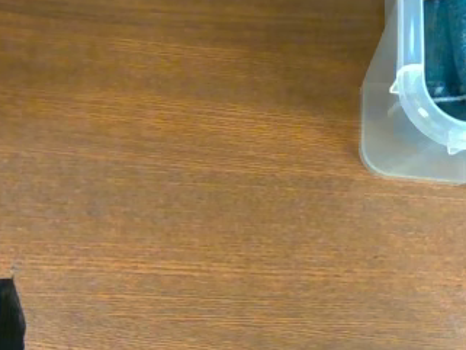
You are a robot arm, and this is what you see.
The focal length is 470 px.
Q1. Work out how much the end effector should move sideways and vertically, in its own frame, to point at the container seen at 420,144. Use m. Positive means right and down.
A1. (+0.075, +0.024)

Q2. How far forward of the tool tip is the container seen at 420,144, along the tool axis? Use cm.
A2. 11.8

